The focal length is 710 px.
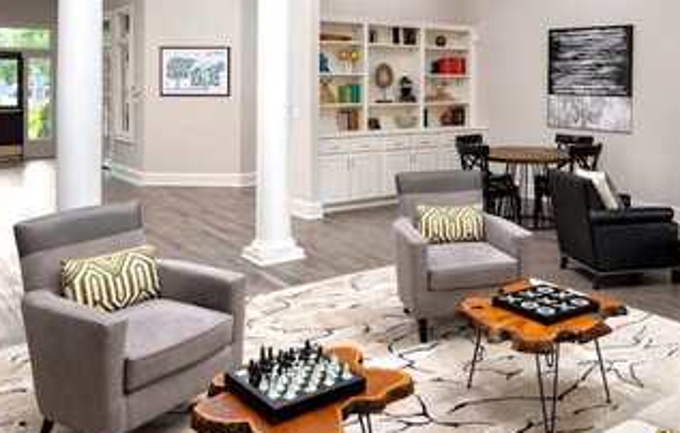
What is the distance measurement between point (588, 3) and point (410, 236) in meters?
5.26

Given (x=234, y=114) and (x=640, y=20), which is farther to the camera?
(x=234, y=114)

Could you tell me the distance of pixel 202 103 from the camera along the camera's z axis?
405 inches

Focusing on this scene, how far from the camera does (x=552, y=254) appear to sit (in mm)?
6092

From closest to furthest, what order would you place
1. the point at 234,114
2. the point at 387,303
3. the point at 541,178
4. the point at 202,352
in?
the point at 202,352 < the point at 387,303 < the point at 541,178 < the point at 234,114

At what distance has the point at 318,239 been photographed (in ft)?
23.0

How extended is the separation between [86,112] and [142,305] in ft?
6.62

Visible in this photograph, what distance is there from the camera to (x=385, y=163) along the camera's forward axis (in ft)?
28.7

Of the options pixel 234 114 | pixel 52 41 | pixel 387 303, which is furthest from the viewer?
pixel 52 41

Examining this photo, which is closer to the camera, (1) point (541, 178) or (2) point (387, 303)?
(2) point (387, 303)

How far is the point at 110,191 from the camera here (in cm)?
1016

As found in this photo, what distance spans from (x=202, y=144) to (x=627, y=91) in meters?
5.88

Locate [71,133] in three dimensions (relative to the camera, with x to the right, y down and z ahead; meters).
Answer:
(-1.76, -0.57, 4.97)

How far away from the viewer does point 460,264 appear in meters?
4.12

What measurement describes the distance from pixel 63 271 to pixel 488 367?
82.7 inches

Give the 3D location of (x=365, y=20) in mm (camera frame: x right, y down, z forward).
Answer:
(329, -2422, 8571)

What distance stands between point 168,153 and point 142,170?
1.51ft

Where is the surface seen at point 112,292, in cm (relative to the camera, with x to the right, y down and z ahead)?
(-100, 33, 340)

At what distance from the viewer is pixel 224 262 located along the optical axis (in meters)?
6.13

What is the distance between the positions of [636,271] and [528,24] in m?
4.66

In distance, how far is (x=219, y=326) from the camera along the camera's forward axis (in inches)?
130

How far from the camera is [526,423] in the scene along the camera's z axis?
10.3ft

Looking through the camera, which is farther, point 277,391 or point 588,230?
point 588,230
